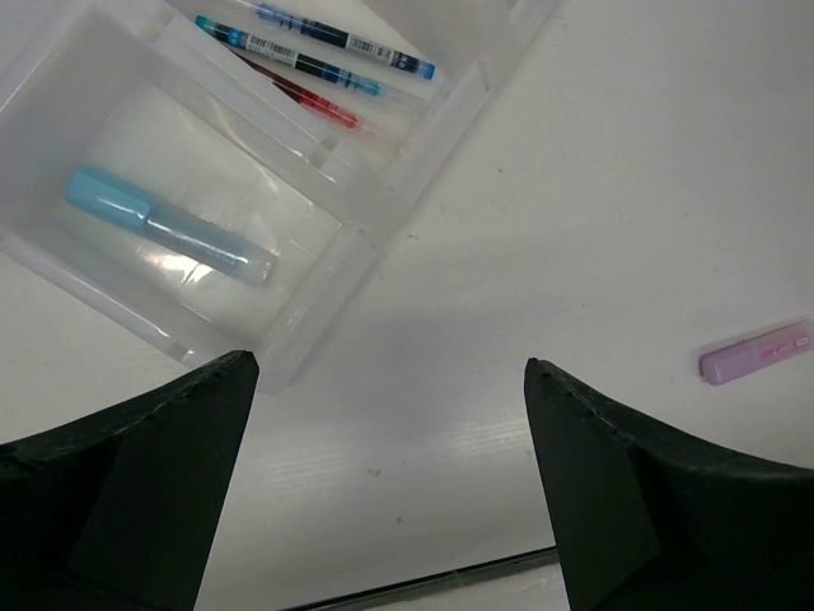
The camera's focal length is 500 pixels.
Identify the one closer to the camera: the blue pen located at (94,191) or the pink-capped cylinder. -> The blue pen is nearer.
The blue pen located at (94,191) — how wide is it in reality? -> roughly 2.4 cm
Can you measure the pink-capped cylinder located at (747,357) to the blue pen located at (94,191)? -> Close to 46.7 cm.
